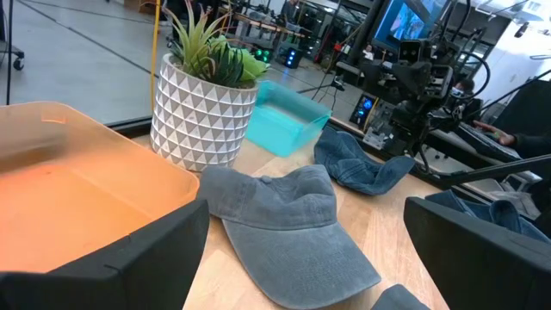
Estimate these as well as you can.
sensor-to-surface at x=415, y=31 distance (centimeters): 134
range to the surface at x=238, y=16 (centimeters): 469
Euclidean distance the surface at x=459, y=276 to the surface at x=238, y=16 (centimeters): 525
